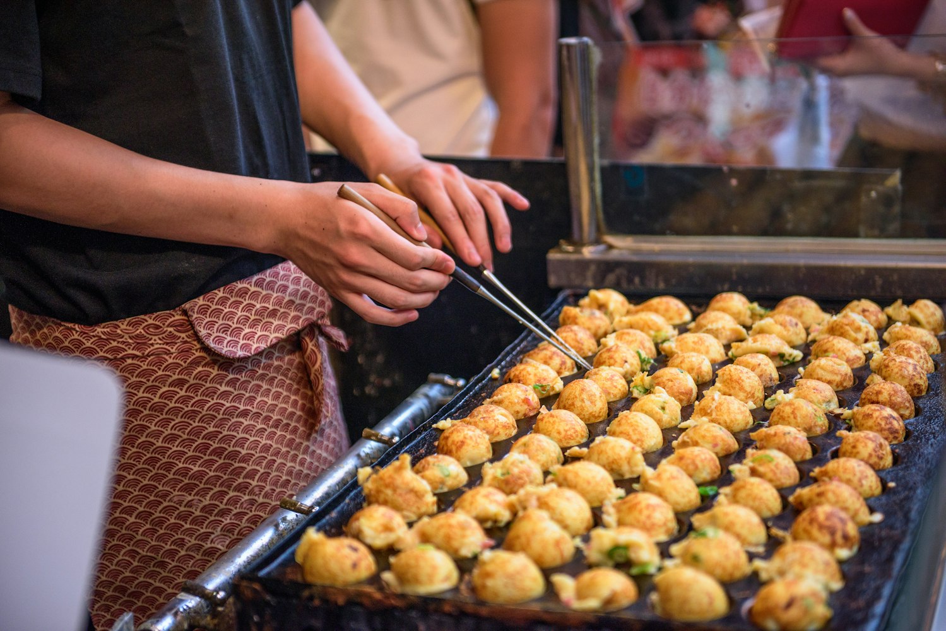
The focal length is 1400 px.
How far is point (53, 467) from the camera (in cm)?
63.9
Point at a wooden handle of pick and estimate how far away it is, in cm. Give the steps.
Position in the image: (375, 212)
Opposite edges: (341, 187), (428, 247)
Size in pixels = √((428 - 341)² + (247 - 187)²) = 106 px
Physical size ≈ 7.1 cm
Depth = focal length · physical size / size in pixels = 1400 · 7.1 / 106 = 93.8 cm
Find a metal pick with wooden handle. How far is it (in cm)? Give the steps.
Position in the image: (456, 272)
Opposite edges: (339, 188), (591, 368)
Size in pixels = √((591 - 339)² + (368 - 188)²) = 310 px
Physical size ≈ 21.4 cm
Depth = focal length · physical size / size in pixels = 1400 · 21.4 / 310 = 96.6 cm
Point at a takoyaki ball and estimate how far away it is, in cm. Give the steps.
Position in the image: (801, 565)
Opposite edges: (753, 560), (840, 570)
Size in pixels = √((840 - 753)² + (570 - 560)²) = 88 px
Physical size ≈ 4.9 cm
Depth = focal length · physical size / size in pixels = 1400 · 4.9 / 88 = 78.0 cm
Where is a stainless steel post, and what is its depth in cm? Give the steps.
Position in the image: (581, 137)
Opposite edges: (575, 37), (587, 245)
Size in pixels = √((587 - 575)² + (245 - 37)²) = 208 px
Physical size ≈ 18.4 cm
Depth = focal length · physical size / size in pixels = 1400 · 18.4 / 208 = 123.8 cm
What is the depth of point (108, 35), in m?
0.961
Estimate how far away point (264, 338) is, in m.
1.047
